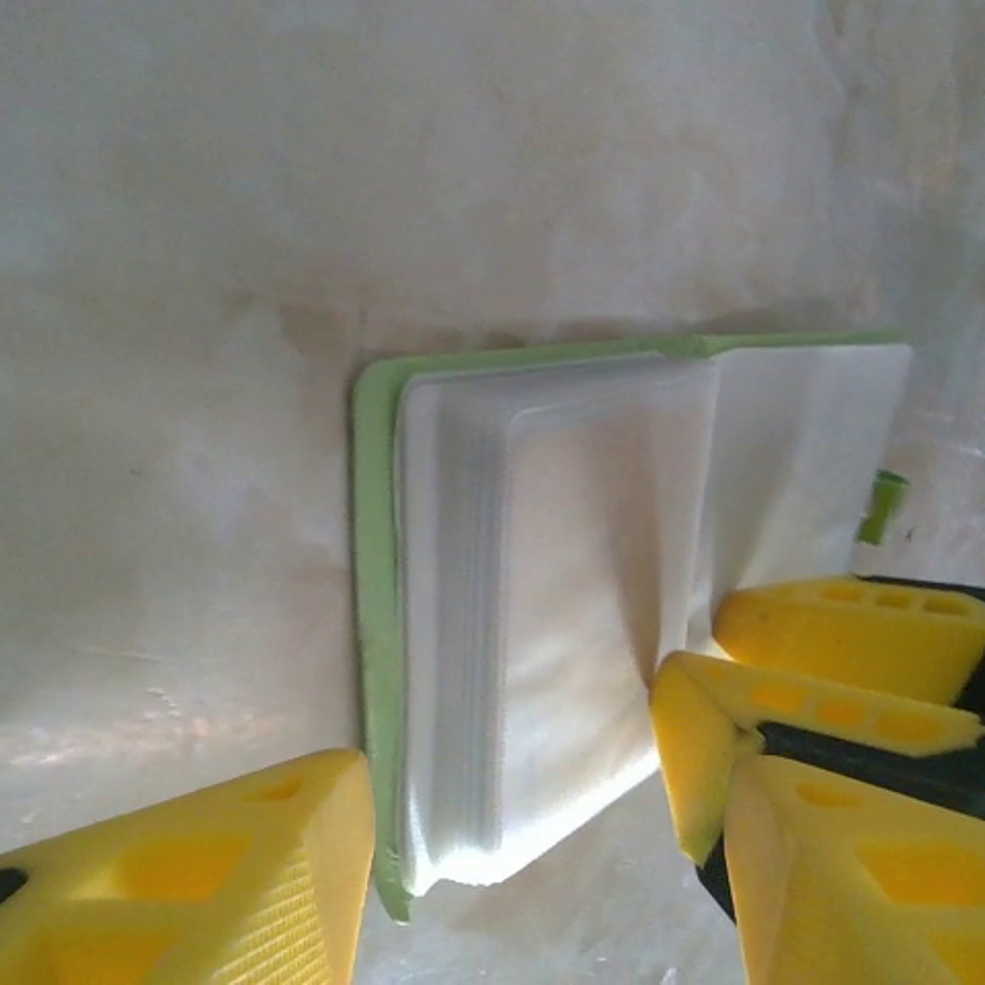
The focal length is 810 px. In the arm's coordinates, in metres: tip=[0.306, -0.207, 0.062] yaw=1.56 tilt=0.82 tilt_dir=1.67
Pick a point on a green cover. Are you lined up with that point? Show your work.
Green cover: at (376, 401)
Where the gripper would land if it went straight down: (319, 639)
Error right in the picture ~ 0.013 m
Error up in the picture ~ 0.035 m
Picture right, in the arm's axes = (cos(yaw), sin(yaw)) = (cos(1.56), sin(1.56)) = (0.011, 1.000)
Picture up, in the arm's axes = (-sin(yaw), cos(yaw)) = (-1.000, 0.011)
Move = error right * picture right + error up * picture up = 0.013 * (0.011, 1.000) + 0.035 * (-1.000, 0.011) = (-0.035, 0.013) m
Target = tip + move = (0.306, -0.207) + (-0.035, 0.013) = (0.271, -0.194) m
Distance to move = sqrt((-0.035)**2 + 0.013**2) = 0.037 m
Lined up (within 0.02 m)? 0.037 >= 0.02, so no
